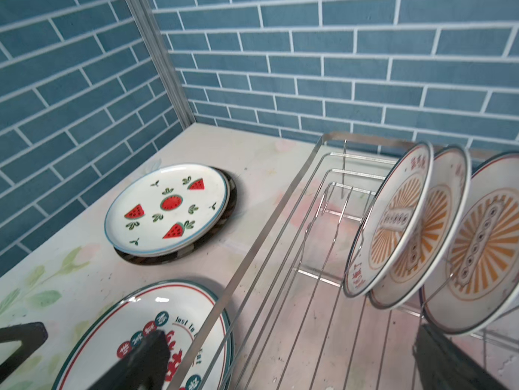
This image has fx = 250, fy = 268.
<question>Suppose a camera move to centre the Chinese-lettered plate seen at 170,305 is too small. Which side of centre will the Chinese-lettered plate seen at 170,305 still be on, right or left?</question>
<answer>left</answer>
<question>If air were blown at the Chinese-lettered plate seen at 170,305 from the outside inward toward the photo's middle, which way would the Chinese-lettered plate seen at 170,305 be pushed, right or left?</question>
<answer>right</answer>
